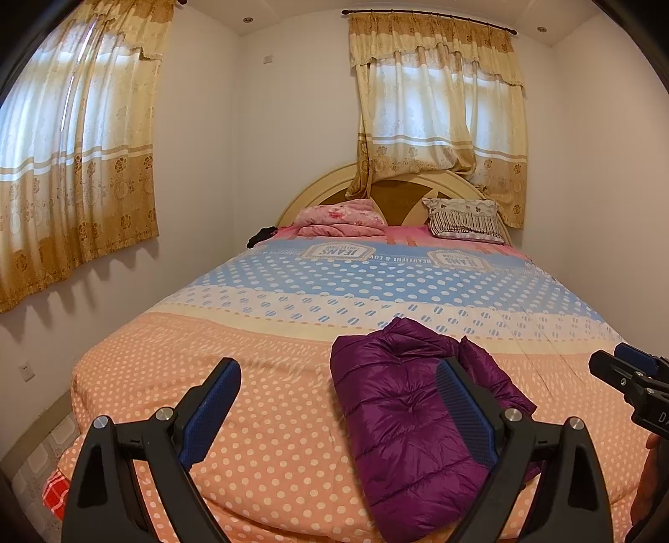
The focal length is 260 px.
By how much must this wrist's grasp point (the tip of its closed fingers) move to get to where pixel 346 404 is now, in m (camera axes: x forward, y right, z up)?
(0.174, 0.016, -0.115)

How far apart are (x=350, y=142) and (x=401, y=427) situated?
1.989 m

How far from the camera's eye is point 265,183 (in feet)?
6.785

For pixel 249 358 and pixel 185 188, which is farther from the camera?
pixel 185 188

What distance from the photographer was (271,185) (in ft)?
6.765

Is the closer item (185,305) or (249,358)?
(249,358)

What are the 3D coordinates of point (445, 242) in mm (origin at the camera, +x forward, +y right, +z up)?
(1449, 676, 271)

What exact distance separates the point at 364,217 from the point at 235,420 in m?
1.421

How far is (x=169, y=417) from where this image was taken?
63 millimetres

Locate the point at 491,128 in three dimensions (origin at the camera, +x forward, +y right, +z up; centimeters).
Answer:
(143.5, 121.4, 123.1)

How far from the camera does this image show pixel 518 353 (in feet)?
1.496

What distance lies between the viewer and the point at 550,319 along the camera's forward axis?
565 mm

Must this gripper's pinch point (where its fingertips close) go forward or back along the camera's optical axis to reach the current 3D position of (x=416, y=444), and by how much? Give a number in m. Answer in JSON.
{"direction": "forward", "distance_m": 0.096}

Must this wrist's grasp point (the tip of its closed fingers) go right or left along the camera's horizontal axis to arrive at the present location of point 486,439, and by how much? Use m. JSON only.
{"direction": "right", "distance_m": 0.048}

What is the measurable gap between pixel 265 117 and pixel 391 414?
2355mm

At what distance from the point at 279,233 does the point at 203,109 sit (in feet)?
4.160

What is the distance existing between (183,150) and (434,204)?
189.1cm

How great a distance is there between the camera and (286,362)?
462mm

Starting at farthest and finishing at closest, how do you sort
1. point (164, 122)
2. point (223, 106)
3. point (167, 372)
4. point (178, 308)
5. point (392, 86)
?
point (223, 106) → point (392, 86) → point (164, 122) → point (178, 308) → point (167, 372)

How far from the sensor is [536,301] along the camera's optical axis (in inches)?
26.62

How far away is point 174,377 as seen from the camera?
0.395 metres

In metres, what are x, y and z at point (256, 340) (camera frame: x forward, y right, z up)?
(0.533, -0.167, -0.115)

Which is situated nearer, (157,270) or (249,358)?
(249,358)

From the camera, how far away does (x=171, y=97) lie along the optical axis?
116.2cm

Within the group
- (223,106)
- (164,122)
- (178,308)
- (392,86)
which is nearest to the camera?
(178,308)

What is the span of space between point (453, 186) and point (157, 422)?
2.036 metres

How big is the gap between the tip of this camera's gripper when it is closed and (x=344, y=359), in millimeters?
236
